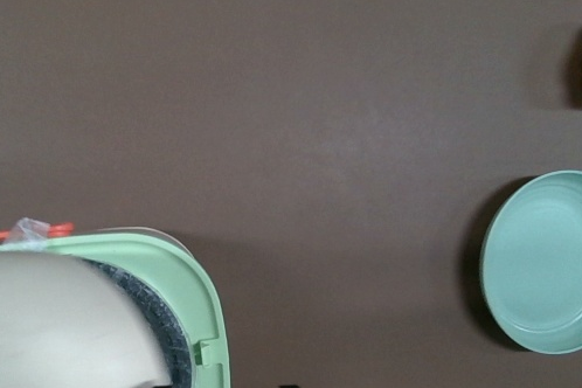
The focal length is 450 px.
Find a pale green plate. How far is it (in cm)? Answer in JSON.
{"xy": [554, 246], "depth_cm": 49.4}
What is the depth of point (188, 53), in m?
0.414
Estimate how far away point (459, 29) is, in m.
0.459
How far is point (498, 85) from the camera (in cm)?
47.2
